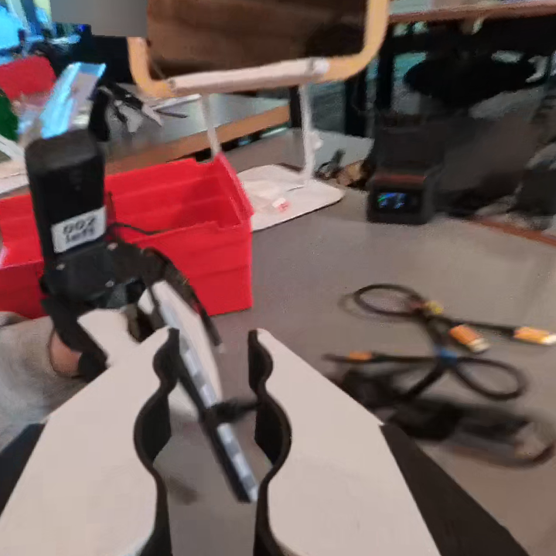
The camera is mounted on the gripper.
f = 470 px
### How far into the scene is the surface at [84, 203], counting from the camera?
303 millimetres.

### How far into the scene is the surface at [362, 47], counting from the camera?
625 millimetres.

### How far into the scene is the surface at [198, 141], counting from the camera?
956 millimetres.

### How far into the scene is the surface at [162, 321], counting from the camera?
292 millimetres.

